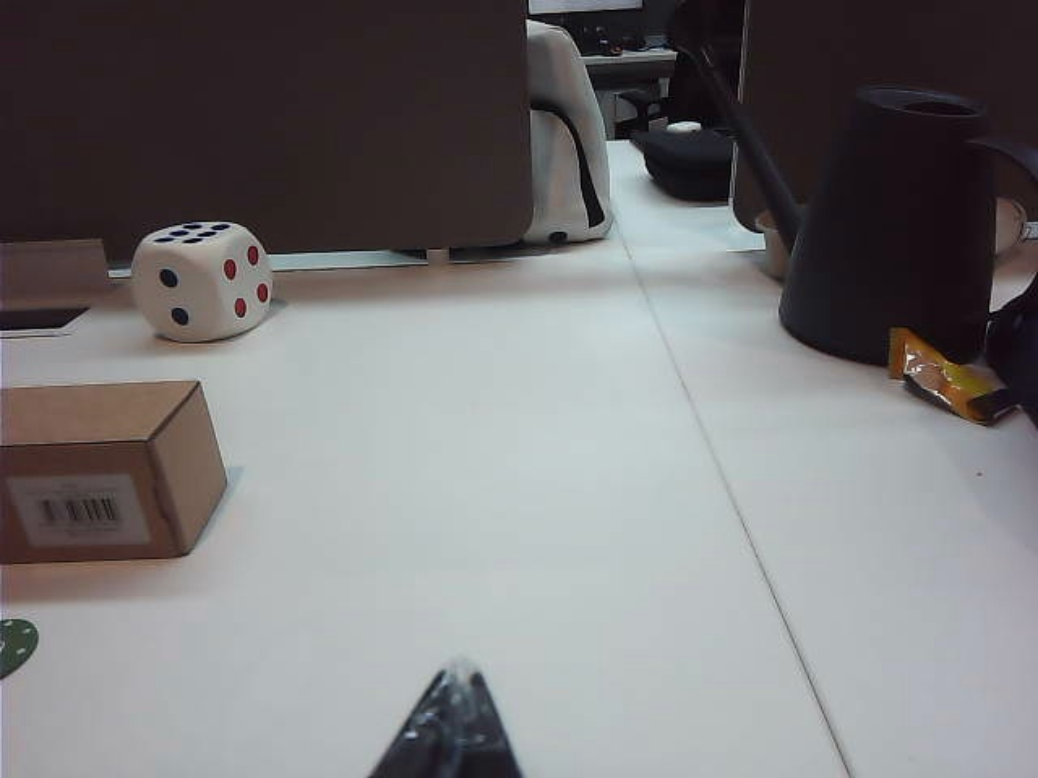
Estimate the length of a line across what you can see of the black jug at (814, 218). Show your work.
Actual size ~ 17.3 cm
Opposite edges: (780, 319), (858, 90)
Size in the image = sqrt((858 - 780)**2 + (319 - 90)**2) = 242 px
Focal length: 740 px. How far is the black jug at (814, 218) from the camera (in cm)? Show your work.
Depth = focal length * actual size / size in the image = 740 * 17.3 / 242 = 52.9 cm
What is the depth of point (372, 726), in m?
0.276
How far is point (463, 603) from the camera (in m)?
0.331
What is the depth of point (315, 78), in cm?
67.2
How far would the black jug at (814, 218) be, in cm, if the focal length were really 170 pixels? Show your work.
Depth = focal length * actual size / size in the image = 170 * 17.3 / 242 = 12.2 cm
